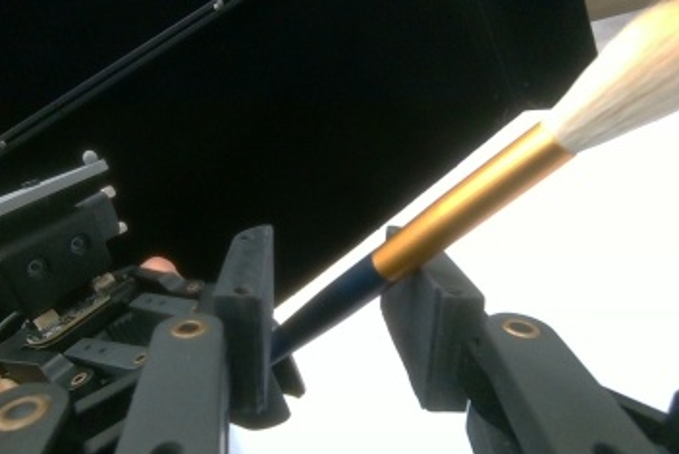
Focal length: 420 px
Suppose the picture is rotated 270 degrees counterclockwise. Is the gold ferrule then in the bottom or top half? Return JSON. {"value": "bottom"}
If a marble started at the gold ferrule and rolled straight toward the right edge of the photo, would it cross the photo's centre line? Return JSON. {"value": "no"}
